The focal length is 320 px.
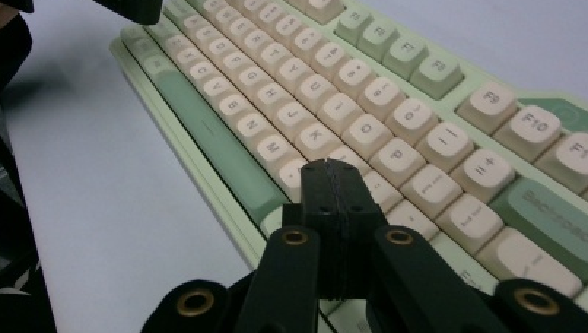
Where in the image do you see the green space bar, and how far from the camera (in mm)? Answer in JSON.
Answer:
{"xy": [209, 132], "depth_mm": 165}

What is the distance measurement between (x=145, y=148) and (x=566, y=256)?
0.713ft

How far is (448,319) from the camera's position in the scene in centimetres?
4.6

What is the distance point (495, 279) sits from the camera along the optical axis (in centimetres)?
10.8

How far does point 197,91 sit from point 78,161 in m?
0.098

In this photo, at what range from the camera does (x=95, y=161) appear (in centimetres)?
20.8

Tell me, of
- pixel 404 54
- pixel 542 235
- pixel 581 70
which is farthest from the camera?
pixel 581 70

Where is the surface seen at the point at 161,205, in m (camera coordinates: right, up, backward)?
(-0.076, -0.022, -0.181)

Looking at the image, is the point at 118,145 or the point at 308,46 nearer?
the point at 308,46

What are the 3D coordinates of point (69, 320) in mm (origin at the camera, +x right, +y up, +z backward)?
(-111, -76, -157)

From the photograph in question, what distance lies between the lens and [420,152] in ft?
0.448

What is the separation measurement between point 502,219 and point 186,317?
0.116 meters

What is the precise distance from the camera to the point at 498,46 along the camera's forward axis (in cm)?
19.5

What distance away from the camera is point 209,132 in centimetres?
16.5

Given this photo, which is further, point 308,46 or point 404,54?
point 308,46

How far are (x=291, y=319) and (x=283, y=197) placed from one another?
9.5 cm

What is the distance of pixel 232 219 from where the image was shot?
5.75 inches

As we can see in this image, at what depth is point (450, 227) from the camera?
11.9 centimetres
